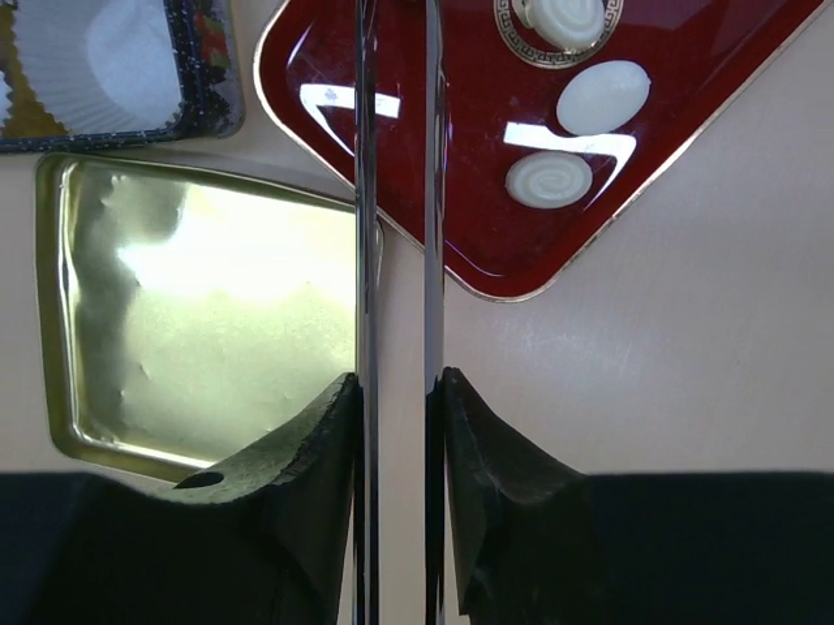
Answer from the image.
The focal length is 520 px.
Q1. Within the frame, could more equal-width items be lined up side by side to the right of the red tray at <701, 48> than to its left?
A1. no

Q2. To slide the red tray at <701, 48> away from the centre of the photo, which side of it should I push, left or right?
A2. left

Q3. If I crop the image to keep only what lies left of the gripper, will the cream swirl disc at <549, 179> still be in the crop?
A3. no

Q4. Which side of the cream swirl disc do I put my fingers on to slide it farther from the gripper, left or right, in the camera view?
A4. left

